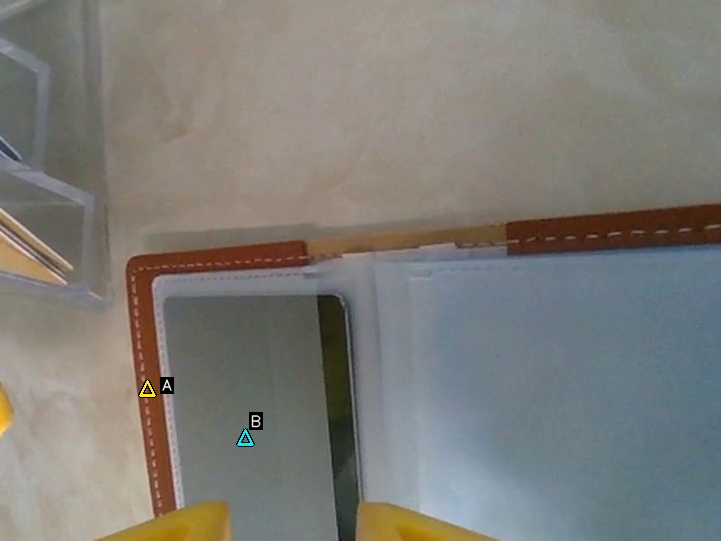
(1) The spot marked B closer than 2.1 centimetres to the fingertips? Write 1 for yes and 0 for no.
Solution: 0
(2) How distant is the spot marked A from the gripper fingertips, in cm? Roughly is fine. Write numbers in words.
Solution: eight centimetres
